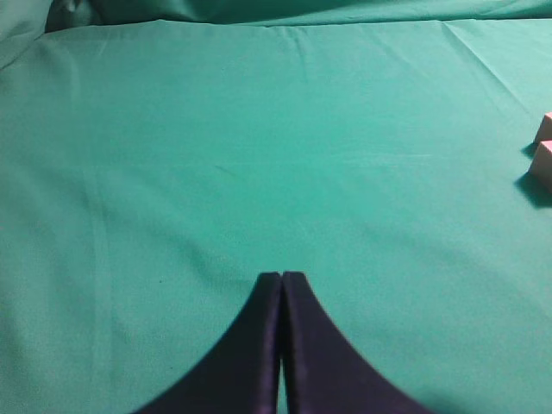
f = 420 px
Along the camera's viewing axis, the point at column 363, row 186 is 356 millimeters out.
The distance from the camera to the point at column 486, row 90 minus the distance to the point at column 317, row 220 comes out to 145 millimeters.
Between the point at column 534, row 317 and the point at column 191, row 182, the lens is nearest to the point at column 534, row 317.
The distance from the camera to the point at column 177, row 342 comes out to 258 millimeters.
The point at column 2, row 319 lies at a distance from the point at column 363, row 186 of about 277 millimeters.
In this image, the depth of the point at column 2, row 319 is roughly 276 millimeters.
